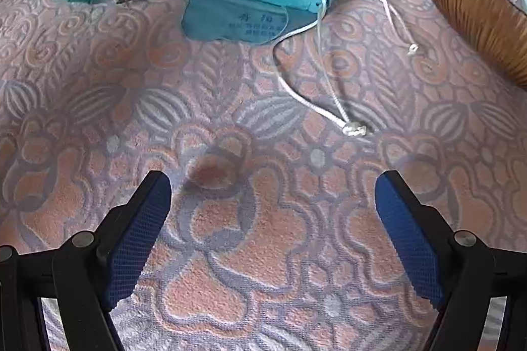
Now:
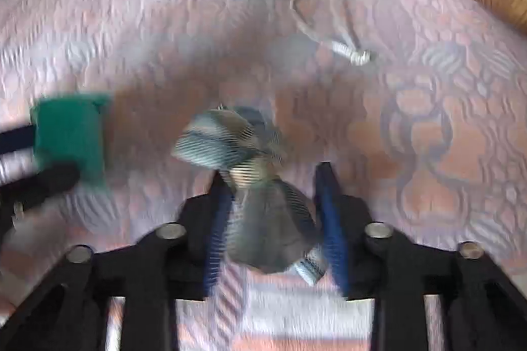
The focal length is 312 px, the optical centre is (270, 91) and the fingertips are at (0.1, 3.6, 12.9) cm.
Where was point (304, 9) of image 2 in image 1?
[287, 62]
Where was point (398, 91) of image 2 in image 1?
[400, 166]
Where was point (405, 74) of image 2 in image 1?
[407, 144]
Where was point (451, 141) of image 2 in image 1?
[459, 220]
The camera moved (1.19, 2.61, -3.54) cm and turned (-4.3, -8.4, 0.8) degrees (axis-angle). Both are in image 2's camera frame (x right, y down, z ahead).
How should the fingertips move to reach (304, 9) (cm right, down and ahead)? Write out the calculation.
In image 1: (287, 62)
Lens distortion: small
With the camera's turn undone = (287, 62) rotated by (4.3, 8.4, -0.8) degrees = (333, 37)
Shift in x = 333 - 304 = 29 px
Pixels from centre = 333 - 270 = 63 px
Depth = (focal length * move right - pixels from centre * move ahead) / shift = (312 * 1.19 - 63 * (-3.54)) / 29 = (371.28 - (-223.02)) / 29 = 594.3 / 29 = 20.5 cm
Right of the camera = (x - centre x) * depth / focal length = (304 - 270) * 20.5 / 312 = 2.2 cm
Down from the camera = (y - centre y) * depth / focal length = (9 - 91) * 20.5 / 312 = -5.4 cm
From the fingertips = (right, down, depth) - fingertips = (2.2, -5.4, 20.5) - (0.1, 3.6, 12.9) = (2.1, -9.0, 7.6) cm
Is that point where the fingertips would close? no
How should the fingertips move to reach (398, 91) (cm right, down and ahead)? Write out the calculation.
In image 1: (400, 166)
Lens distortion: large, but it has little effect on this depth
With the camera's turn undone = (400, 166) rotated by (4.3, 8.4, -0.8) degrees = (456, 144)
Shift in x = 456 - 398 = 58 px
Pixels from centre = 456 - 270 = 186 px
Depth = (focal length * move right - pixels from centre * move ahead) / shift = (312 * 1.19 - 186 * (-3.54)) / 58 = (371.28 - (-658.44)) / 58 = 1029.72 / 58 = 17.8 cm
Right of the camera: about 7.8 cm
Down from the camera: about 0.0 cm
From the fingertips = (right, down, depth) - fingertips = (7.8, 0.0, 17.8) - (0.1, 3.6, 12.9) = (7.7, -3.6, 4.9) cm
Is that point where the fingertips would close? no
